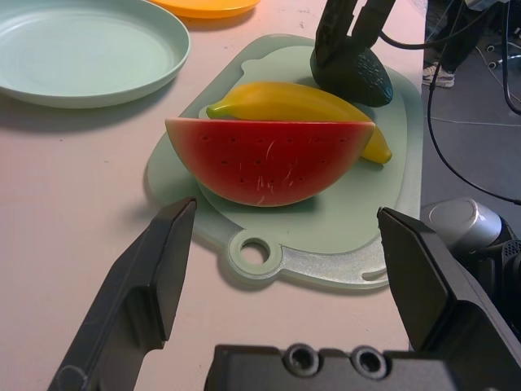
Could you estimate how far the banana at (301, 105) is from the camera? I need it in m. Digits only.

0.288

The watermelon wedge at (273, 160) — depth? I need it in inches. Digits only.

8.1

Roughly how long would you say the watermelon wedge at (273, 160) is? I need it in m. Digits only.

0.113

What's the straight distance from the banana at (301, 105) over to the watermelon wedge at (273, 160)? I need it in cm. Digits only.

10.6

